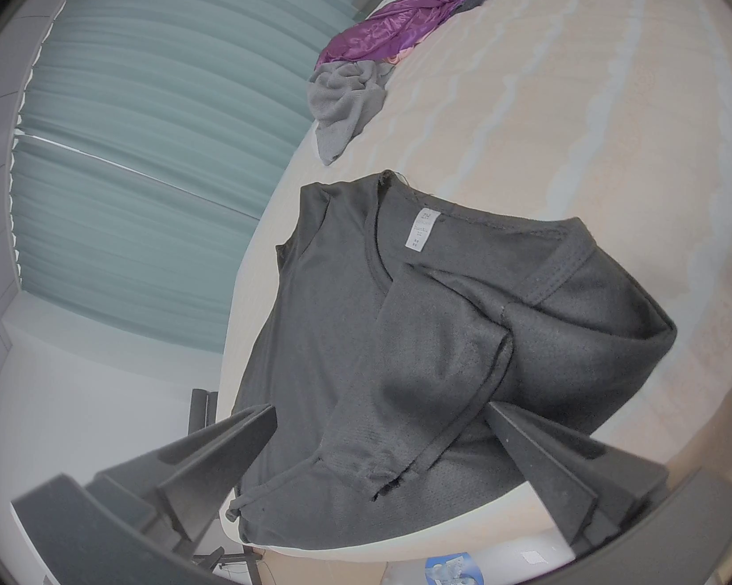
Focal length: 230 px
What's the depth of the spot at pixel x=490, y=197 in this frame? Around 4.8 in.
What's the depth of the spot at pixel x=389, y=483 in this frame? Around 4.0 in.
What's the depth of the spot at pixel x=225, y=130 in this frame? Around 44.6 in.
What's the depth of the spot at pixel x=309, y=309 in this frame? Around 10.2 in.
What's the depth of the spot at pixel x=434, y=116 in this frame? Around 7.3 in.
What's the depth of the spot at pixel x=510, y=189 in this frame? Around 4.4 in.
